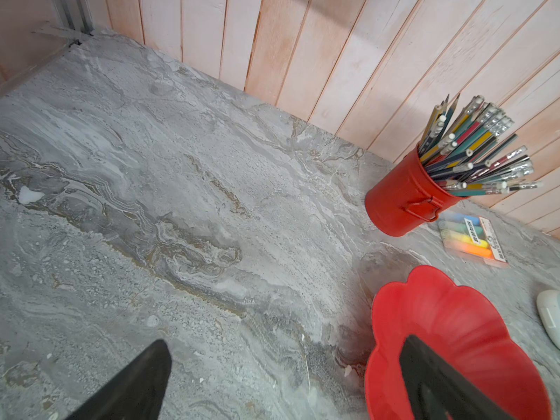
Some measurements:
[request] Please find the distance between the red bowl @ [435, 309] and the gripper's fingertips.
A) 26.5 inches B) 12.7 inches
[reply] B
